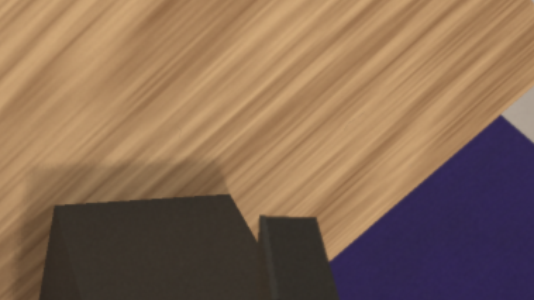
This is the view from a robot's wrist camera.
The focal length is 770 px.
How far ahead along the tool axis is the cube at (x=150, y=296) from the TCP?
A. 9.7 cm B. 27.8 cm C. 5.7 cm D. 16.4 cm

A. 9.7 cm

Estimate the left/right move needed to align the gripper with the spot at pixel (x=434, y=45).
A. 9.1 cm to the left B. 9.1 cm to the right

B. 9.1 cm to the right

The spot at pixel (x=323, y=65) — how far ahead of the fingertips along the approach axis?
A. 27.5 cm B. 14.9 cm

B. 14.9 cm

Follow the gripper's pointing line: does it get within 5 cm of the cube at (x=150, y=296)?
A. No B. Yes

A. No

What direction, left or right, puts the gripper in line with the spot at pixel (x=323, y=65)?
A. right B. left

A. right

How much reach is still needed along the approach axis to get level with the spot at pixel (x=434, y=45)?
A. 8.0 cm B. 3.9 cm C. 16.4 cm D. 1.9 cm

C. 16.4 cm

